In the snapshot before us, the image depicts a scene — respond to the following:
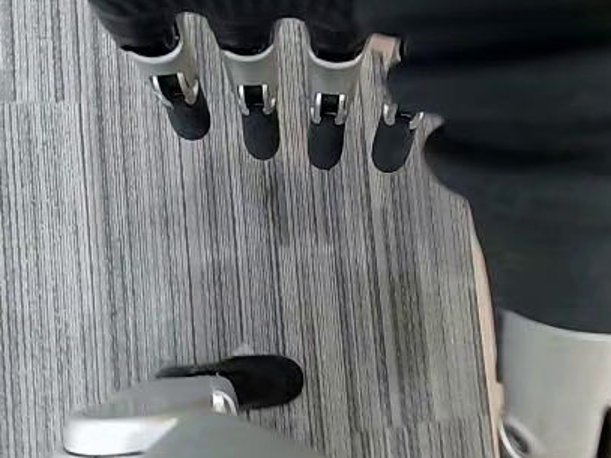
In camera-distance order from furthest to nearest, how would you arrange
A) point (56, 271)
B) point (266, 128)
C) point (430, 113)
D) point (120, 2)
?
point (56, 271)
point (266, 128)
point (120, 2)
point (430, 113)

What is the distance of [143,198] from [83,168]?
0.268 ft

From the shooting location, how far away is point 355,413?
0.60m

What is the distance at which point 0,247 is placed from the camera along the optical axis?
564 millimetres

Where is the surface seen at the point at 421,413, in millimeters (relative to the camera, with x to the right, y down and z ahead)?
(155, 248, 615)

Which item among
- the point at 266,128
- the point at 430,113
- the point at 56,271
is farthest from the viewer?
the point at 56,271

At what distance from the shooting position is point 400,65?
64 mm

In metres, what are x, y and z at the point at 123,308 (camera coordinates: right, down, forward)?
(-0.227, 0.100, 0.575)

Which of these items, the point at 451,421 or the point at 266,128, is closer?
the point at 266,128

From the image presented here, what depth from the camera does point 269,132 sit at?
19.2 cm

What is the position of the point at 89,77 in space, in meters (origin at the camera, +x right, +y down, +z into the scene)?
(-0.276, -0.192, 0.618)

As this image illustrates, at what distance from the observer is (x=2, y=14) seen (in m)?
0.61

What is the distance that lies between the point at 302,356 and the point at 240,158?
274mm

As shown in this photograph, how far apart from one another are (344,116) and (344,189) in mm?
460

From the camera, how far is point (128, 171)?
605 mm

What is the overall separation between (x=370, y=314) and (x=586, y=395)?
56.8 cm

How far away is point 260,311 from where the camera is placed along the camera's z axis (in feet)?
1.97

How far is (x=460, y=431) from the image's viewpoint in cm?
62.0

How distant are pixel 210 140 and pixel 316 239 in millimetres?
190

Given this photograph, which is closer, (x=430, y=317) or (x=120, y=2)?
(x=120, y=2)

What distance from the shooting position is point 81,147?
600mm

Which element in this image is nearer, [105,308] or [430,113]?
[430,113]

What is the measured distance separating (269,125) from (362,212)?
46.9 cm
